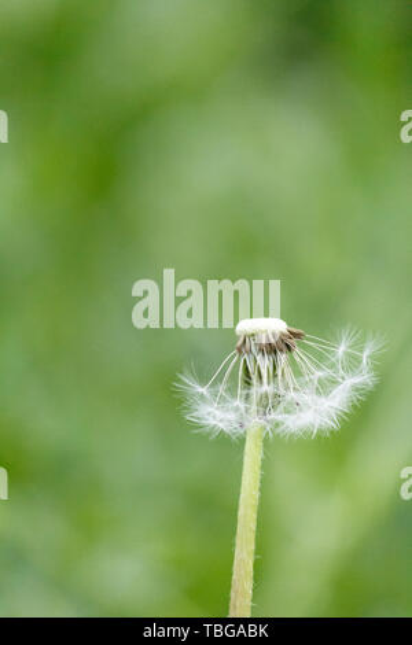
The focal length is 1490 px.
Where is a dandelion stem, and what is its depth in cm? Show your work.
Position in the image: (246, 524)
Edges: (239, 616), (256, 426)
Apparent span = √((256 - 239)² + (616 - 426)²) = 191 px
Actual span ≈ 3.8 cm
Distance from the camera = focal length × actual span / apparent span = 1490 × 3.8 / 191 = 29.6 cm
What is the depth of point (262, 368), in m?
0.315
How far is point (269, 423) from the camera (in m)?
0.311
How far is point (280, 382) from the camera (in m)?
0.316
